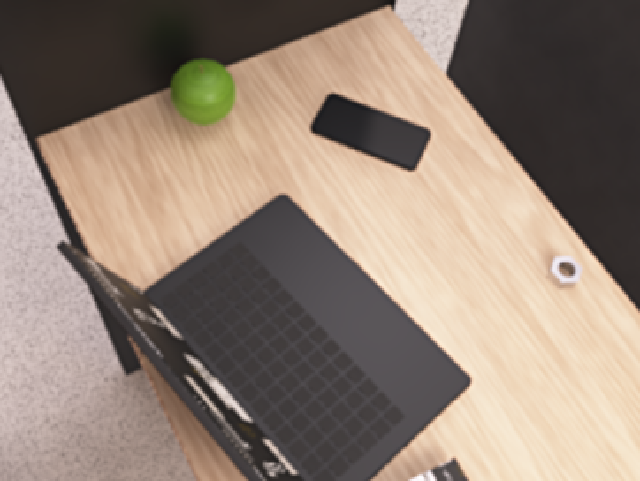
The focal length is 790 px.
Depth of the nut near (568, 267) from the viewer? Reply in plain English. The picture puts the nut near (568, 267) at a depth of 90.9 centimeters.
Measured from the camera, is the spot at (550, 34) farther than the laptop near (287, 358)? Yes
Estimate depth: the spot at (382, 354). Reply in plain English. The picture puts the spot at (382, 354) at a depth of 83.6 centimeters.
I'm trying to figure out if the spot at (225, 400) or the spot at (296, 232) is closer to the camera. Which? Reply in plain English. Looking at the spot at (225, 400) and the spot at (296, 232), what sits nearer the lens is the spot at (225, 400).
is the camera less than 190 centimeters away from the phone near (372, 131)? Yes
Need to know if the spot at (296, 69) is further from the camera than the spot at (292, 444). Yes
